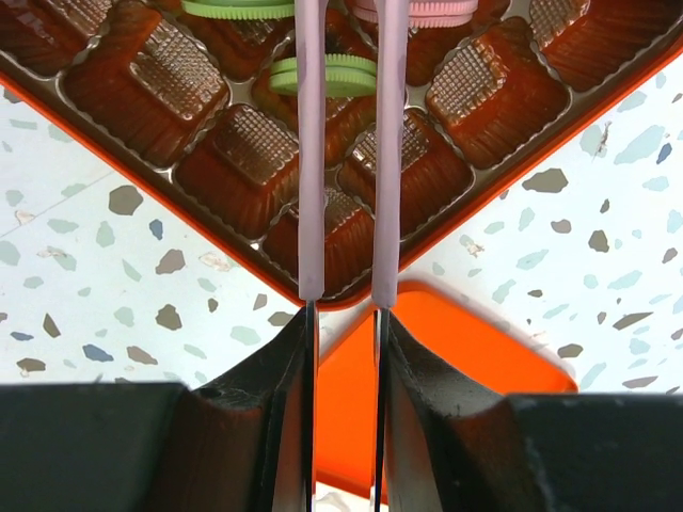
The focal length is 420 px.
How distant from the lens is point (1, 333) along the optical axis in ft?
0.808

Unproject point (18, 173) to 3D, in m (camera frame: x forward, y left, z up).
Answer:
(0.197, 0.158, 0.043)

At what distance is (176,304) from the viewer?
247mm

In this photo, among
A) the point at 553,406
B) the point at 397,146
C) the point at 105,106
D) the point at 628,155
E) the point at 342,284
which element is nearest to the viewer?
the point at 553,406

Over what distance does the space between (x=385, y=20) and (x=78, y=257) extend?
8.21 inches

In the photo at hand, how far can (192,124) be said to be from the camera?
0.183m

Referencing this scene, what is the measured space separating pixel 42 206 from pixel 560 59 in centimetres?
25.0

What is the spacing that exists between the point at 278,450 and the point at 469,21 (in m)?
0.148

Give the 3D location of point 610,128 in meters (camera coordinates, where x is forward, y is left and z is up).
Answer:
(0.212, -0.133, 0.068)

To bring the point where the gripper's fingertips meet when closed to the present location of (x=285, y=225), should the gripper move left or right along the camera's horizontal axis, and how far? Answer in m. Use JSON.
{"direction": "left", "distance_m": 0.026}

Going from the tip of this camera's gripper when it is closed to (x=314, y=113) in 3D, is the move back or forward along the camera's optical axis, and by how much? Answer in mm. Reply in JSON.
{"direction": "back", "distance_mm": 52}

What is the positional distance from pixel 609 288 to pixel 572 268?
0.036m

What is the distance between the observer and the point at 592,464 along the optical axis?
1.19 inches

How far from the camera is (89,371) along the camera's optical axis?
26.9 centimetres

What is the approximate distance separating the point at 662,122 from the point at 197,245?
0.251 metres

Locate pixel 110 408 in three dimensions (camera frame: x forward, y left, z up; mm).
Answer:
(33, 19, -11)

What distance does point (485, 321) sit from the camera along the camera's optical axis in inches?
10.82

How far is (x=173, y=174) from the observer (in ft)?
0.500

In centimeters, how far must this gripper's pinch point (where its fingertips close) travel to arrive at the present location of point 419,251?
4.4

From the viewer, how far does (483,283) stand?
0.850 feet

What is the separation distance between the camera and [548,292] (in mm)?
268

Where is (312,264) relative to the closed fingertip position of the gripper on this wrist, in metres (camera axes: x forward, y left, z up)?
(-0.046, 0.008, 0.018)

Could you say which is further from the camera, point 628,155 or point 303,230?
point 628,155

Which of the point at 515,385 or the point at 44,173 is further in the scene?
the point at 515,385

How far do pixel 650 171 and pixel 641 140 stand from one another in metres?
0.021

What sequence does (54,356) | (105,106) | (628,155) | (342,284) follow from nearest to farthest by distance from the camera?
(105,106)
(342,284)
(628,155)
(54,356)

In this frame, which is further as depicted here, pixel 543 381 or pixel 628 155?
pixel 543 381
